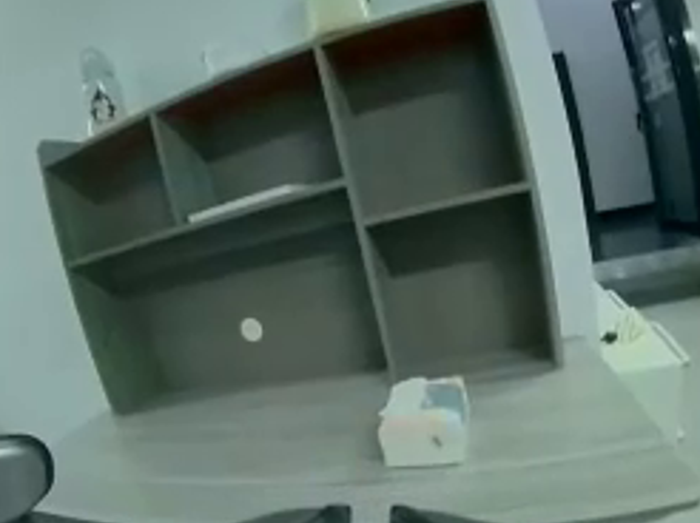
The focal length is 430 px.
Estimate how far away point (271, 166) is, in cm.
74.1
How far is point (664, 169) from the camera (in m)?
3.100
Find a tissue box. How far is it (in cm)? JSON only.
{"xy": [425, 419], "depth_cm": 43.6}
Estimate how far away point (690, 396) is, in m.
1.516
